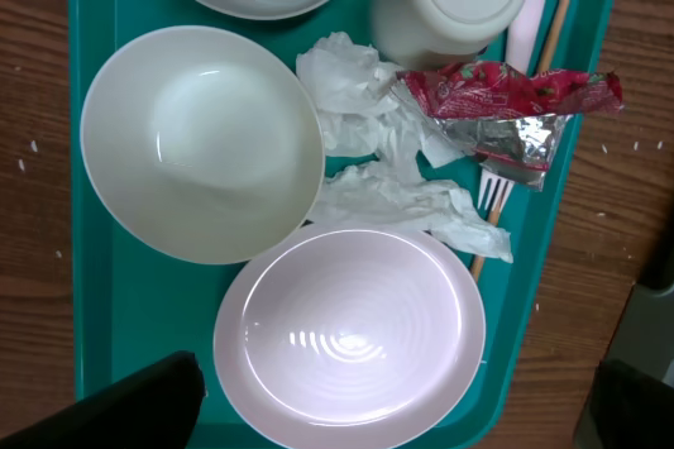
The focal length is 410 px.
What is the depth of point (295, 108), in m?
0.227
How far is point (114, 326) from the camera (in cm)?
27.1
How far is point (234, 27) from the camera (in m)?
0.238
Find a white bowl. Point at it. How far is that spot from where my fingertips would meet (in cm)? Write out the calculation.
Where the fingertips would meet: pixel (394, 374), depth ≈ 9.5 cm
White bowl: pixel (201, 132), depth ≈ 24.4 cm
Forward = object depth - fingertip depth = 24.4 - 9.5 = 14.9 cm
Right of the fingertips ≈ -11.6 cm
Down from the fingertips ≈ -9.2 cm
Straight-line distance = sqrt(forward^2 + right^2 + down^2) = sqrt(14.9^2 + (-11.6)^2 + (-9.2)^2) = 21.0 cm
